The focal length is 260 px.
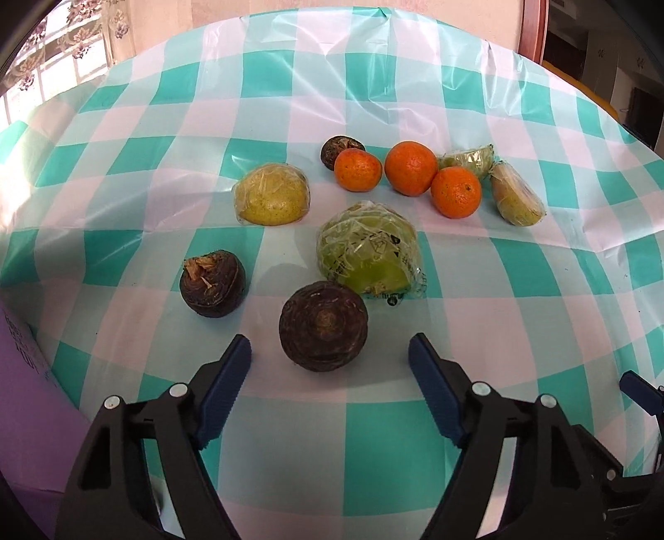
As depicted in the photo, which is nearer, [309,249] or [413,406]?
[413,406]

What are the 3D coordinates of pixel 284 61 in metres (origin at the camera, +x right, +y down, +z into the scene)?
(-0.049, -0.218, 0.194)

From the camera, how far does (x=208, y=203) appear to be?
18.8 centimetres

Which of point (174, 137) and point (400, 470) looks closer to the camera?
point (400, 470)

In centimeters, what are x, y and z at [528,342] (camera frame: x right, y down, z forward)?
(12.1, 4.3, 11.8)

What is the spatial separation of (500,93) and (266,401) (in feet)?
1.208

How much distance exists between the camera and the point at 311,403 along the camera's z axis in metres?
0.106

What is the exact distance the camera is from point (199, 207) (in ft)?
0.608

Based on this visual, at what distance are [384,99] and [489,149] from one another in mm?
120

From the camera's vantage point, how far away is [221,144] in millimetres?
197

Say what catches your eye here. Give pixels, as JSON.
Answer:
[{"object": "purple box", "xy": [25, 415]}]

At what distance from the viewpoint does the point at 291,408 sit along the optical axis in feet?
0.343

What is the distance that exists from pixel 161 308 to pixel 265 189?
0.346 feet

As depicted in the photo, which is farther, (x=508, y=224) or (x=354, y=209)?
(x=508, y=224)

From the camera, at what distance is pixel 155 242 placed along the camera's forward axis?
0.553 ft

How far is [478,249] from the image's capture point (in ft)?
0.535

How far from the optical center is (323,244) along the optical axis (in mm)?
135

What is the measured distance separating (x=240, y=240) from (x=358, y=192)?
0.327 feet
